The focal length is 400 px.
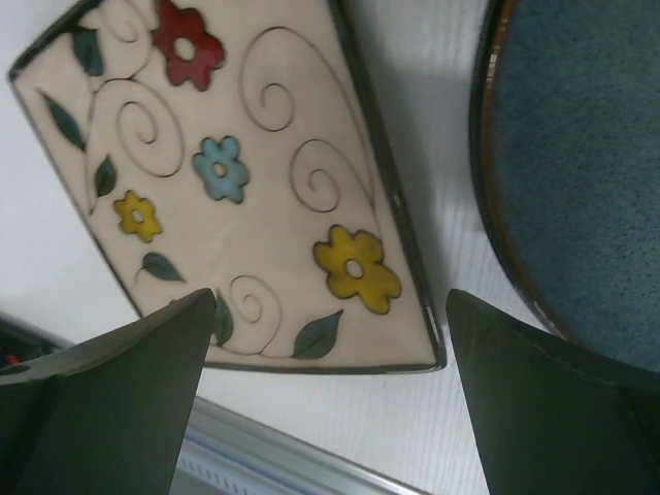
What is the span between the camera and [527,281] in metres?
0.138

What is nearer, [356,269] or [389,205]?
[389,205]

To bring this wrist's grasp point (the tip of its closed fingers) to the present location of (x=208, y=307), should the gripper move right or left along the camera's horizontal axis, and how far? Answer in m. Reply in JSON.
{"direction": "left", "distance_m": 0.043}

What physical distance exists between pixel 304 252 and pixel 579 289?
124mm

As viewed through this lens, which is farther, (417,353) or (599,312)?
(417,353)

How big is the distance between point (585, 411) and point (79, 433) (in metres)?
0.090

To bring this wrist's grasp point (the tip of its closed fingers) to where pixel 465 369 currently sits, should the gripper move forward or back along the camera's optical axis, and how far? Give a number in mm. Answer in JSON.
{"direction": "back", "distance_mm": 19}

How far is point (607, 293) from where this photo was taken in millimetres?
138

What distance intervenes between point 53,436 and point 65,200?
28.3 centimetres

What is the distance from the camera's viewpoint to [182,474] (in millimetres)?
436

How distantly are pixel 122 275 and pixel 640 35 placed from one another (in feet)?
0.967

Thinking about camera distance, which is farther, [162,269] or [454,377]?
[162,269]

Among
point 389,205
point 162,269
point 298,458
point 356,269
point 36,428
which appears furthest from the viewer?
point 298,458

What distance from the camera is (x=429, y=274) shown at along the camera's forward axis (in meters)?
0.190

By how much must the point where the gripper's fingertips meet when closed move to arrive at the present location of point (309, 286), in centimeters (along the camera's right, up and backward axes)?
(-1.0, 0.0, -6.9)

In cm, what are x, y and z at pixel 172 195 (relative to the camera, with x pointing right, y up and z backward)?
(-9.4, 3.4, -23.7)

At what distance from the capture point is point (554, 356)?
0.084 meters

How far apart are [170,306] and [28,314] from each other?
0.409 m

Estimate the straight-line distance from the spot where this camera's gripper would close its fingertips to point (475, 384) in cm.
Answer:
5.8

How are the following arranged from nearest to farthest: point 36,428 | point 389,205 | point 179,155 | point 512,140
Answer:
point 36,428 < point 512,140 < point 389,205 < point 179,155

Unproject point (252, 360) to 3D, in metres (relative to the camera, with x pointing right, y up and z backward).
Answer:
(-0.051, -0.069, -0.257)

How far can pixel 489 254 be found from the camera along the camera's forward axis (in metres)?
0.174

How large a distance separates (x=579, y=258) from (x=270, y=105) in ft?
0.457

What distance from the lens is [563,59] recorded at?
4.39 inches

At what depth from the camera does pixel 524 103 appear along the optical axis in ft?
0.384

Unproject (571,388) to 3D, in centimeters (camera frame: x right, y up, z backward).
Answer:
(4.3, -2.4, -7.2)

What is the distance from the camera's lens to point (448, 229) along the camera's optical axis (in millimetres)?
176
